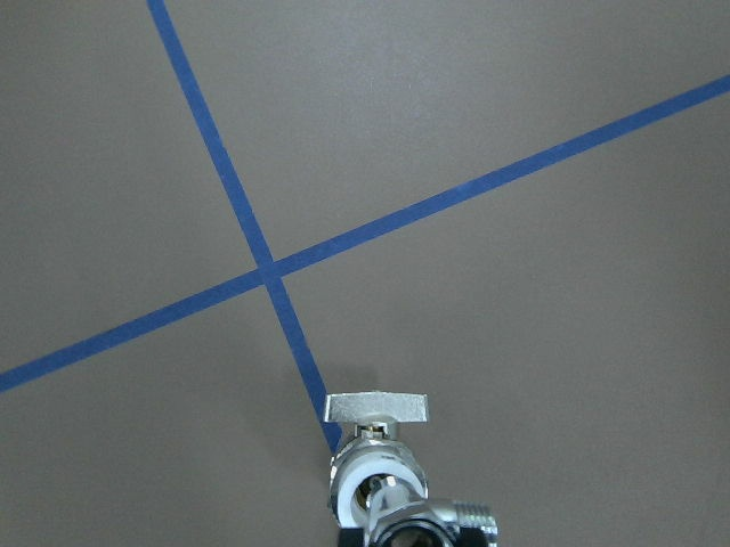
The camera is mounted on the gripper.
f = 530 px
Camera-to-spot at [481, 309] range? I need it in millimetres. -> 304 mm
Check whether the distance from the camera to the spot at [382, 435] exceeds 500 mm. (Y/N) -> N
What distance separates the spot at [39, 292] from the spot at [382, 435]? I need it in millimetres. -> 215 mm
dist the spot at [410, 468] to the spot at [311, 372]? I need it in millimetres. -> 101 mm
